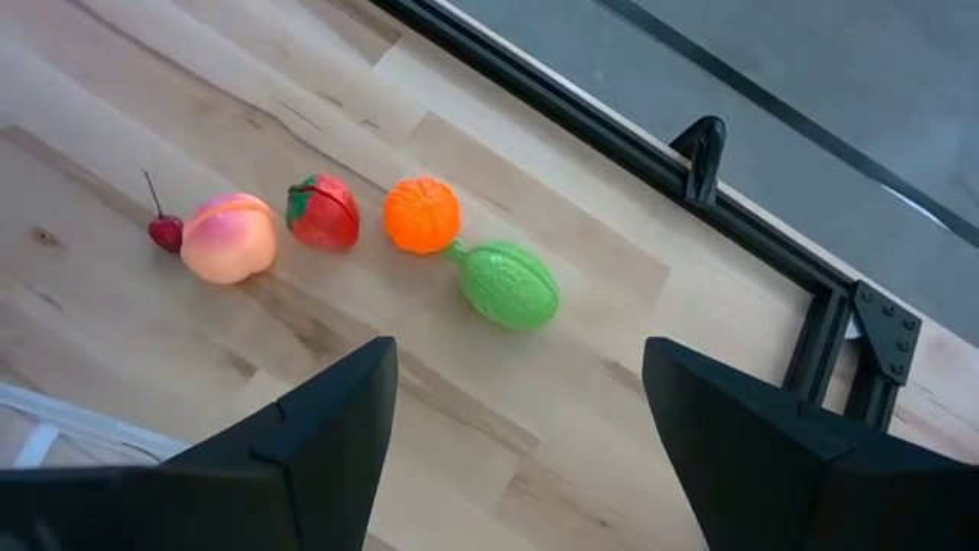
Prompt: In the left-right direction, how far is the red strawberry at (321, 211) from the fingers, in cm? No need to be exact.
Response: left: 11

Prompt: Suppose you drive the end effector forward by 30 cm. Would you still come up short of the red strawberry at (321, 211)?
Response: No

